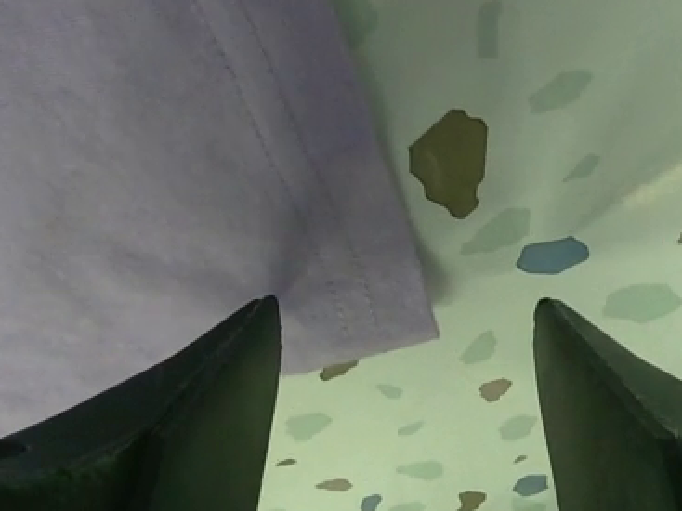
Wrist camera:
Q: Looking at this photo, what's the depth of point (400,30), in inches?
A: 4.6 in
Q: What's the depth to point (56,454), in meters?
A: 0.076 m
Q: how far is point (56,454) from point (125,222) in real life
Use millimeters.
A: 76 mm
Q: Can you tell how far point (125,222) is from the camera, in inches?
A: 5.7 in
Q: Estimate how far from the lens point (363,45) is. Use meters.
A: 0.118 m
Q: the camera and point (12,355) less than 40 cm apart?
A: yes
